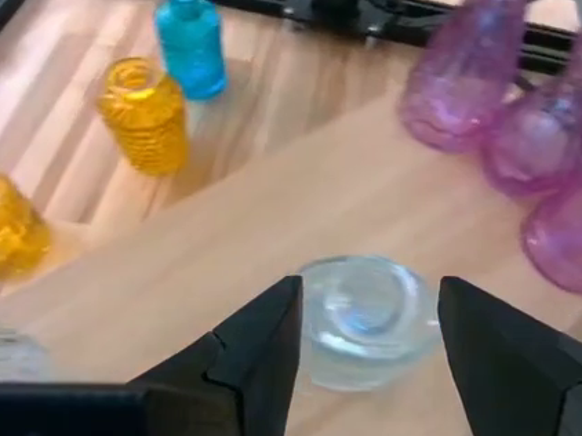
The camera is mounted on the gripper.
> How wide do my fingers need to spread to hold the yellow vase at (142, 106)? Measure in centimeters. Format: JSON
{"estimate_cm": 6.6}
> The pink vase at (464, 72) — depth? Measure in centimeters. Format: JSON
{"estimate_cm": 27.6}
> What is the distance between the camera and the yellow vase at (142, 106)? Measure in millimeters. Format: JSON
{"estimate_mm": 368}
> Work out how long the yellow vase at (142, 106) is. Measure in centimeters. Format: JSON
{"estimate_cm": 10.9}
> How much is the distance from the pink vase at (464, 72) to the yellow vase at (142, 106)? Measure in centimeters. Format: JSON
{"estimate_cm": 25.7}
